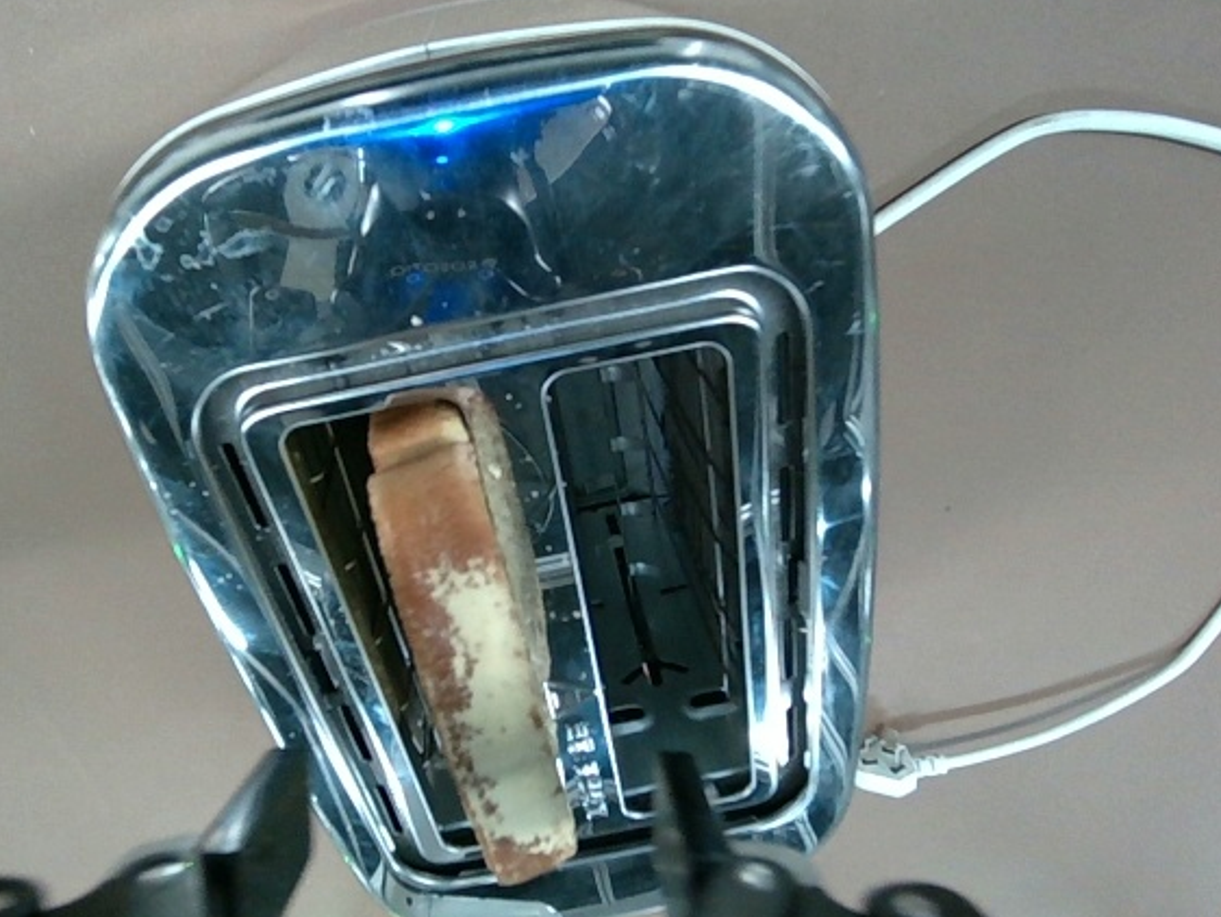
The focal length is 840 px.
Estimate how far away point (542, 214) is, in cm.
14.3
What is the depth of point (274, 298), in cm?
14.6
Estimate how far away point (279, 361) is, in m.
0.152
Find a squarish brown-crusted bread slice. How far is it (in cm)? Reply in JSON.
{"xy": [470, 622], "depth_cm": 14.6}
